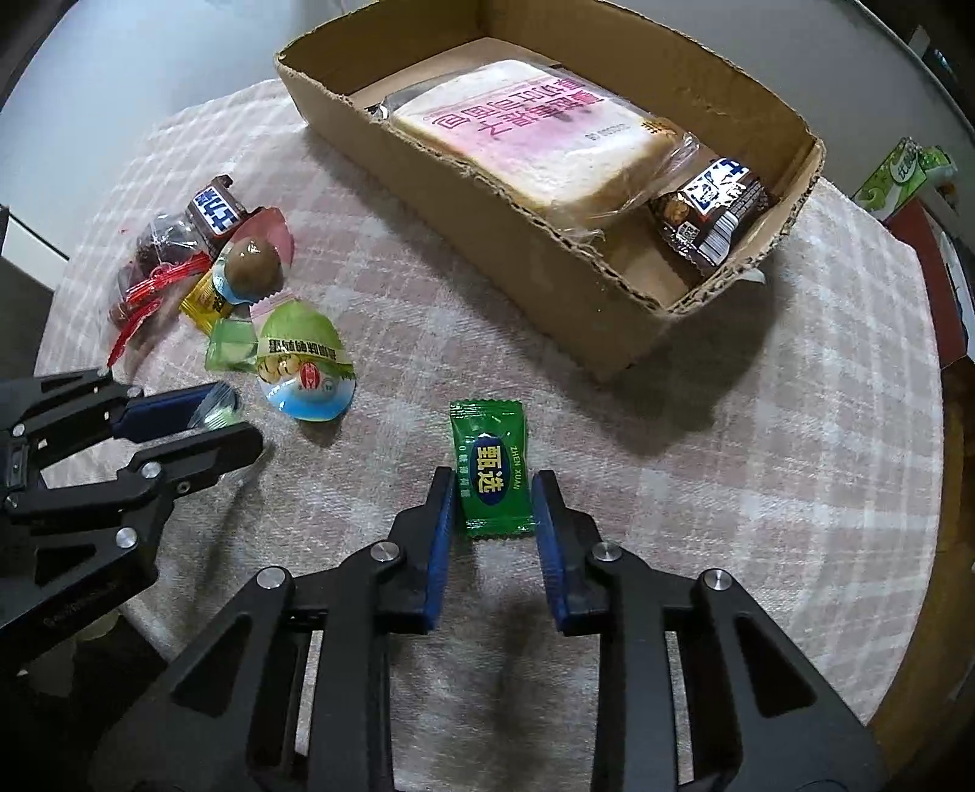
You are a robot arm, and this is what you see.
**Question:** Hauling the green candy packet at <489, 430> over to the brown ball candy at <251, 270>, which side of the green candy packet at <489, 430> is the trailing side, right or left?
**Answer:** right

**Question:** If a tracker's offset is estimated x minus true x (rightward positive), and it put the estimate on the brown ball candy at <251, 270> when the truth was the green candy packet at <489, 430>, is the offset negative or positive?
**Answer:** negative

